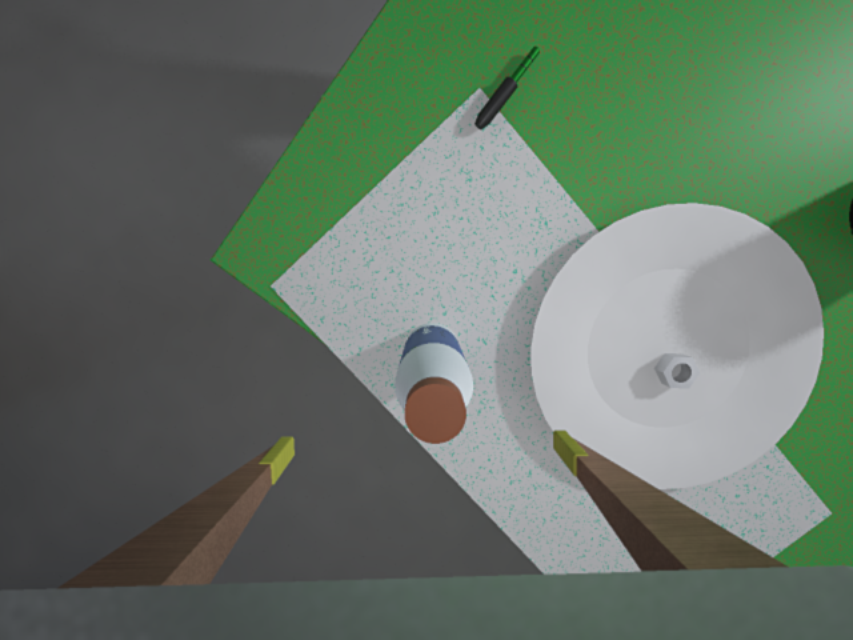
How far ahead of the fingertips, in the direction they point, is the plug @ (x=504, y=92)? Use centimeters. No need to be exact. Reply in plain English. Roughly 17 cm.
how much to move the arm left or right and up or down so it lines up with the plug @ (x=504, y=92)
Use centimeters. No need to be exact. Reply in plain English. Jog 6 cm right and 20 cm up.
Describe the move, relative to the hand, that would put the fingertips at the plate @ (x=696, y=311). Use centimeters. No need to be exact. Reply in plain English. 22 cm right, 3 cm up and 18 cm forward, gripper frame.
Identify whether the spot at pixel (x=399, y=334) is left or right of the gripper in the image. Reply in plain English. Left!
